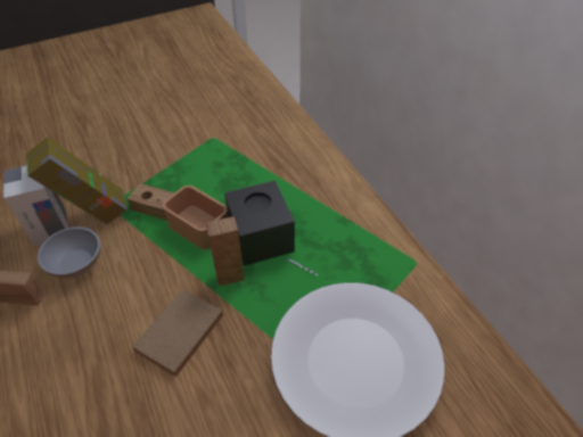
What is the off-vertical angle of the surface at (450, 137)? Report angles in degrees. 0
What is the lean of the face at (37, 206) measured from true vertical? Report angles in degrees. 0
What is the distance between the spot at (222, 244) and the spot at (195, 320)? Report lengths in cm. 12
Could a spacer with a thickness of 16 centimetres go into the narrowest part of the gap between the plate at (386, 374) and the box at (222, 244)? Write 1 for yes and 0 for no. 0
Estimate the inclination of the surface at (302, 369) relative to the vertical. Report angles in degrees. 70
